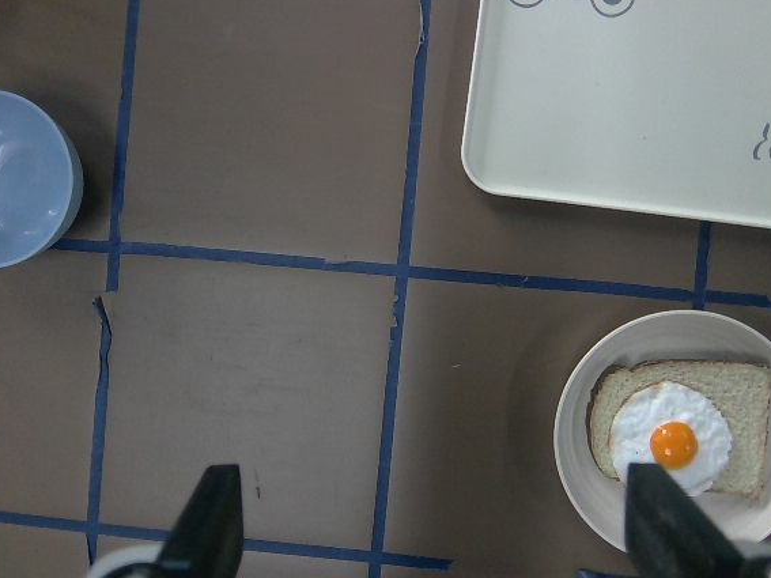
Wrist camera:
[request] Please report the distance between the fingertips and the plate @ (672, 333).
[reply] 40.4 centimetres from the fingertips.
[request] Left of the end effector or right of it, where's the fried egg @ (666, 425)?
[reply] It's right for the fried egg @ (666, 425).
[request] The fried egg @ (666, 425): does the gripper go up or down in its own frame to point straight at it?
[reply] Go down.
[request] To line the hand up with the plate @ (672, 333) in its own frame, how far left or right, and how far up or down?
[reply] It's 21.7 centimetres right and 4.4 centimetres down in the gripper's frame.
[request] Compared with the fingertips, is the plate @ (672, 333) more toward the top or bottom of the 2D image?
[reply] The plate @ (672, 333) is closer to the top edge than the fingertips.
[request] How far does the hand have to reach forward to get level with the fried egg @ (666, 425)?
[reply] 31.3 centimetres more.
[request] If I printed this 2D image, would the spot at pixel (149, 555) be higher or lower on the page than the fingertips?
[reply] The spot at pixel (149, 555) is lower in the 2D image.
